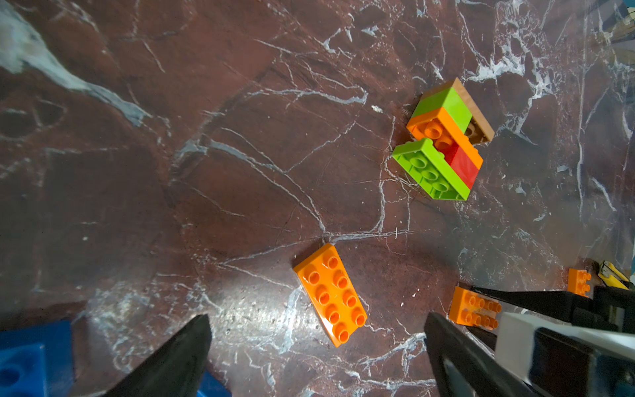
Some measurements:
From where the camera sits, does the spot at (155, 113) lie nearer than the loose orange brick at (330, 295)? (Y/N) Y.
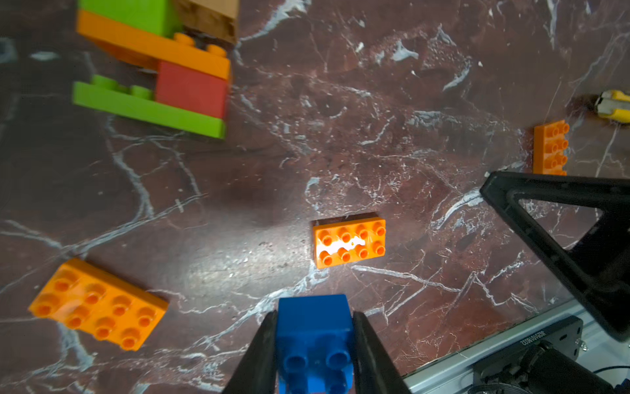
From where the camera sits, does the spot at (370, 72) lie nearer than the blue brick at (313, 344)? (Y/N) N.
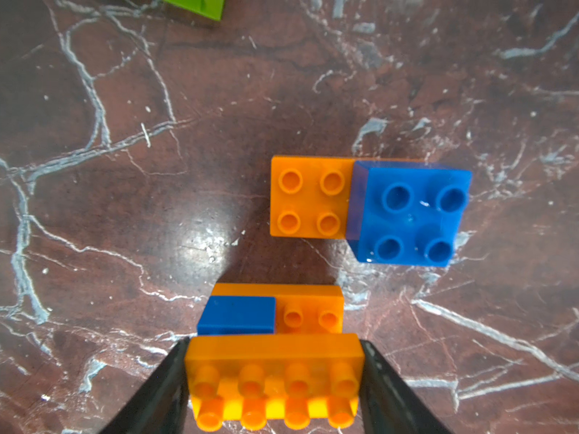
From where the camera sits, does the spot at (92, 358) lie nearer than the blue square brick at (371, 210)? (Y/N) N.
